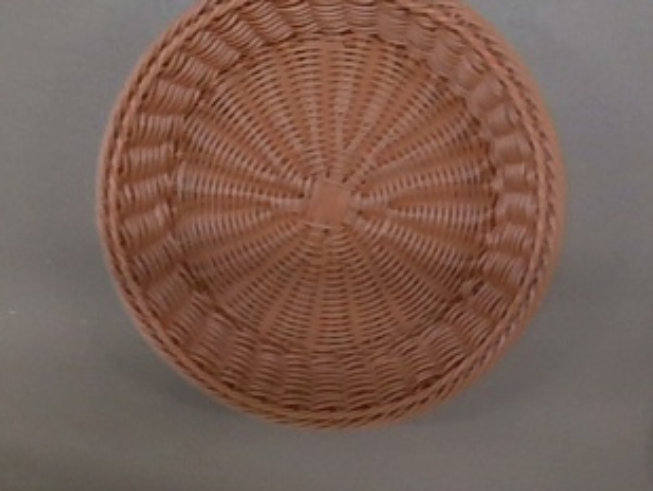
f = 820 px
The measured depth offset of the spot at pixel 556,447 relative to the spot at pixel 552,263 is 7.9cm.
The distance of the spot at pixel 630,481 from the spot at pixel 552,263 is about 20.4cm.
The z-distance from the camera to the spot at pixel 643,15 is 54.4cm.
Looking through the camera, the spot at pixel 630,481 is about 60.1cm away.
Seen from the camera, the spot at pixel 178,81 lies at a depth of 53.2cm.
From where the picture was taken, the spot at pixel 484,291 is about 55.0cm away.
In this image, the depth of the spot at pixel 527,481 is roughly 60.5cm.
